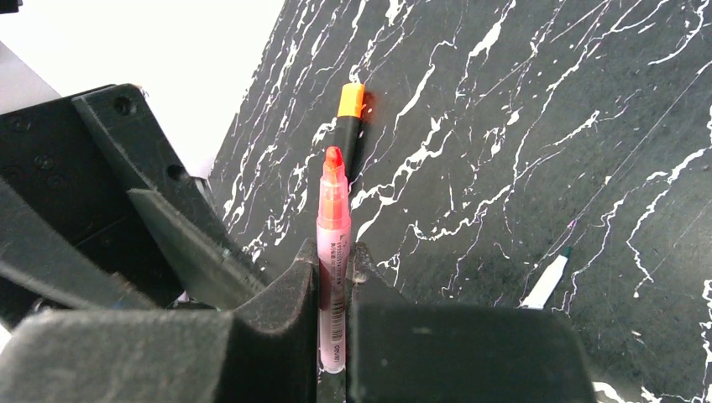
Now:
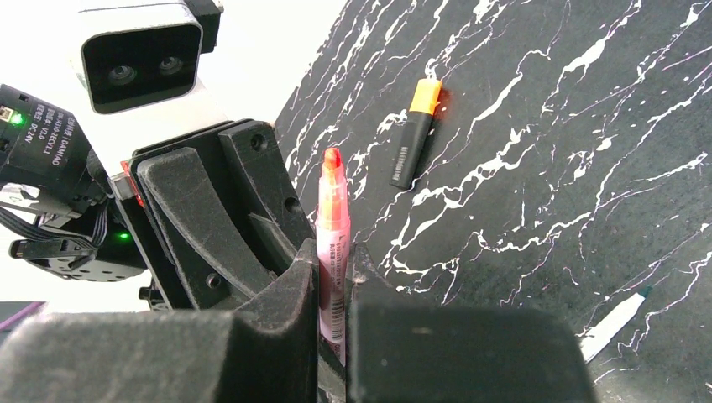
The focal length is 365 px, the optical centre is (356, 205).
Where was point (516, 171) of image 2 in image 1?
[440, 158]
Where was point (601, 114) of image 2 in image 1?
[506, 90]
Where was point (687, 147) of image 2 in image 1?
[582, 108]
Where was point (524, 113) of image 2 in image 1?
[440, 102]
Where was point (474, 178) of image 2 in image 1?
[404, 171]
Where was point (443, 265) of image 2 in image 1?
[386, 263]
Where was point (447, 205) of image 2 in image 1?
[383, 202]
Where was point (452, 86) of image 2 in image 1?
[375, 88]
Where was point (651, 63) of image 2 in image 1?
[541, 37]
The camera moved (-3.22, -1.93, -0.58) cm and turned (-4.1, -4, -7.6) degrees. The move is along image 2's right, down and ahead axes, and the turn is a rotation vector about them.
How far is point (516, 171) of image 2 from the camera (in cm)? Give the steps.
In image 1: (440, 158)
Lens distortion: small
Corrected for the turn = (440, 158) rotated by (4.1, 4, 7.6) degrees = (476, 144)
Parallax in x = 476 - 516 = -40 px
Pixels from centre = 476 - 356 = 120 px
Depth = (focal length * move right - pixels from centre * move ahead) / parallax = (365 * (-3.22) - 120 * (-0.58)) / (-40) = (-1175.3 - (-69.6)) / (-40) = -1105.7 / (-40) = 27.6 cm
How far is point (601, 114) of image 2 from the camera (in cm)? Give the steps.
In image 1: (506, 90)
Lens distortion: small
Corrected for the turn = (506, 90) rotated by (4.1, 4, 7.6) degrees = (557, 80)
Parallax in x = 557 - 601 = -44 px
Pixels from centre = 557 - 356 = 201 px
Depth = (focal length * move right - pixels from centre * move ahead) / parallax = (365 * (-3.22) - 201 * (-0.58)) / (-44) = (-1175.3 - (-116.58)) / (-44) = -1058.72 / (-44) = 24.1 cm
